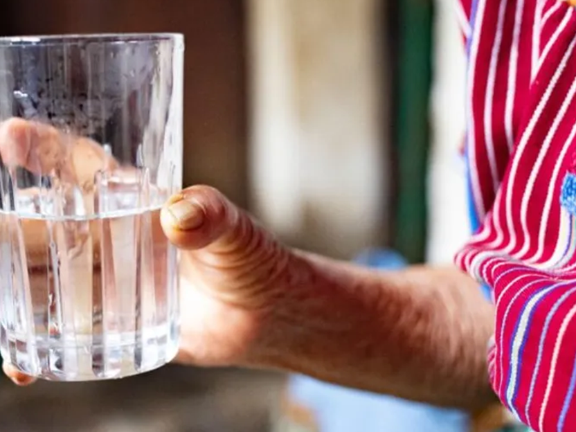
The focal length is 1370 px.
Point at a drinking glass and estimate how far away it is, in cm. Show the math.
Pixel: (82, 199)
Endpoints: (77, 36), (87, 378)
Size in the image = sqrt((87 - 77)^2 + (378 - 36)^2) = 342 px
Real size ≈ 12.3 cm
Distance = focal length * real size / size in the image = 1370 * 12.3 / 342 = 49.3 cm
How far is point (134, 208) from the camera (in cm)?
49.9
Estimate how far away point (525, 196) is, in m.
0.49
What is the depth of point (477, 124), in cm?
52.2
